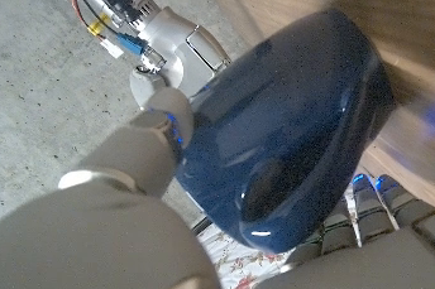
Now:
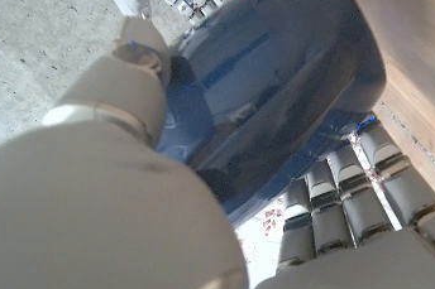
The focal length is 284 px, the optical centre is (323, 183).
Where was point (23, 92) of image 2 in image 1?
[50, 184]
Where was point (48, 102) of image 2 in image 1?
hidden
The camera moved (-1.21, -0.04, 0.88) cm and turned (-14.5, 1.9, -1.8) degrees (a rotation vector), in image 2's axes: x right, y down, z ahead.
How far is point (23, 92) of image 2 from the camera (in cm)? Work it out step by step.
Match in image 1: (50, 184)
Lens distortion: small, but non-square pixels can throw off triangulation
Estimated depth ≈ 71.7 cm
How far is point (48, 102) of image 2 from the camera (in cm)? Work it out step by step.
Match in image 1: hidden, so can't triangulate
Estimated depth ≈ 75.4 cm
